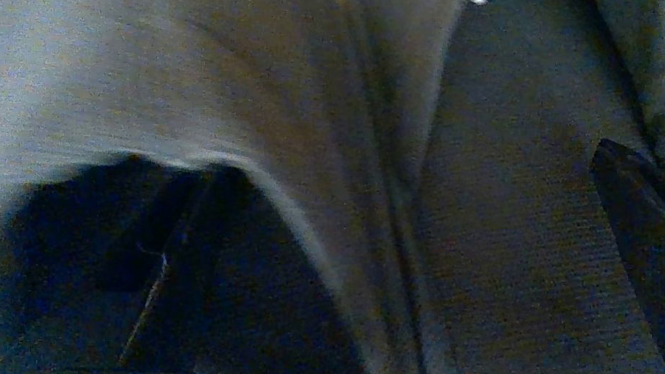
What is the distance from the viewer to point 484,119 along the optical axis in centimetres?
12.8

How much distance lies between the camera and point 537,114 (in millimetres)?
126

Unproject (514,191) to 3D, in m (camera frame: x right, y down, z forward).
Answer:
(0.050, 0.001, 0.122)

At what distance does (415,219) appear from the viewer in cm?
12.3

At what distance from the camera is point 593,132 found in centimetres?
12.2

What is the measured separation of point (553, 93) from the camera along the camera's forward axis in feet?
0.412

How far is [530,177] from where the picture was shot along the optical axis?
0.402ft

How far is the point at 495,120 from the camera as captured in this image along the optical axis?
0.417 ft

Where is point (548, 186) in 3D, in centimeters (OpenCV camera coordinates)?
(5.9, 0.0, 12.1)

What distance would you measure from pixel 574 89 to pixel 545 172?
0.026 m

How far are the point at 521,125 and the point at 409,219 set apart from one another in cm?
4.2

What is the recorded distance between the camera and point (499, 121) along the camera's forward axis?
127 millimetres

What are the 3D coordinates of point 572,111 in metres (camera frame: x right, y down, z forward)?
(0.068, -0.021, 0.124)

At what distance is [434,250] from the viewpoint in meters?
0.120
